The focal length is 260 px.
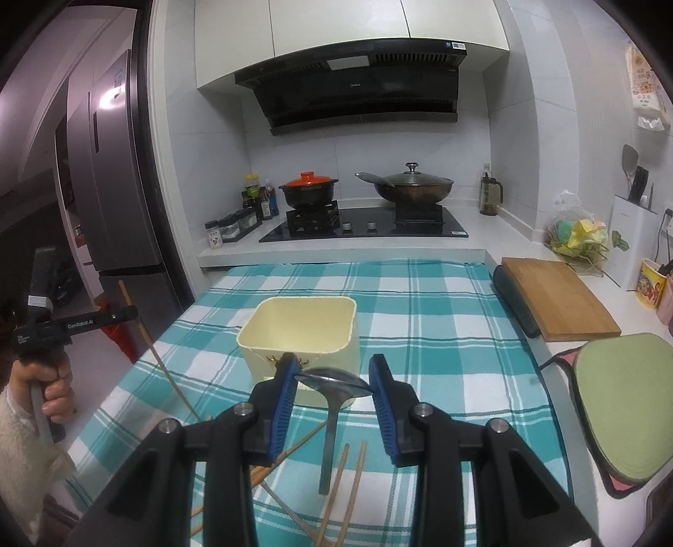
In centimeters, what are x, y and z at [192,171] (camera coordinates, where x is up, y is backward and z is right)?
(47.8, -84.0, -55.4)

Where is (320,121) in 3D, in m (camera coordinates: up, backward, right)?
(0.791, -1.021, -0.055)

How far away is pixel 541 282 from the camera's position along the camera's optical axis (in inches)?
16.93

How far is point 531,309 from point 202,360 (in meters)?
0.667

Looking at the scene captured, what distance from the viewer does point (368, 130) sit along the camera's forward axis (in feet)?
3.455

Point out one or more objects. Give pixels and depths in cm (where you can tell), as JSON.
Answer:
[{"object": "metal spoon", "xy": [332, 385], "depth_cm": 10.4}, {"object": "green mat", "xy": [626, 399]}, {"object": "container", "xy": [301, 336], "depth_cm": 46.0}, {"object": "wooden cutting board", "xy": [559, 296]}, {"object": "fridge", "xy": [113, 189]}, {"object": "chopstick", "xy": [164, 370]}]

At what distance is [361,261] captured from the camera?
78.3cm

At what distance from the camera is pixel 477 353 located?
410 millimetres

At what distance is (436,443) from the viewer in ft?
0.190

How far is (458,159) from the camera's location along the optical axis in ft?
3.331

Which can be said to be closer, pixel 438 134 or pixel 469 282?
pixel 469 282

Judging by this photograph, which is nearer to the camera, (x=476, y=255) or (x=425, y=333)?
(x=425, y=333)

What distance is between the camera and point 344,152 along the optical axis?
1.135 metres

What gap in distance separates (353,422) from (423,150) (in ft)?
3.869

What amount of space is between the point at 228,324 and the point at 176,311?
2.118 ft

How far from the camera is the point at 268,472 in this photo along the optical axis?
0.900ft

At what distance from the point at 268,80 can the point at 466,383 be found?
3.926 feet

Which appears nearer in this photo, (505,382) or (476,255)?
(505,382)
